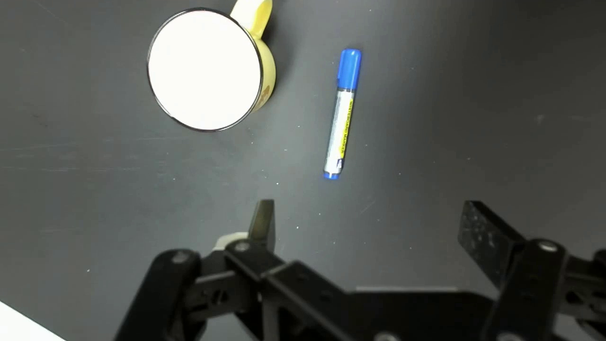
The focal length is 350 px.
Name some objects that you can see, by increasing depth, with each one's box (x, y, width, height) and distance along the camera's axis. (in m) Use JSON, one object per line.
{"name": "yellow enamel mug", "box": [147, 0, 129, 131], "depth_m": 0.278}
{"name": "blue whiteboard marker", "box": [324, 49, 37, 130], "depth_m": 0.335}

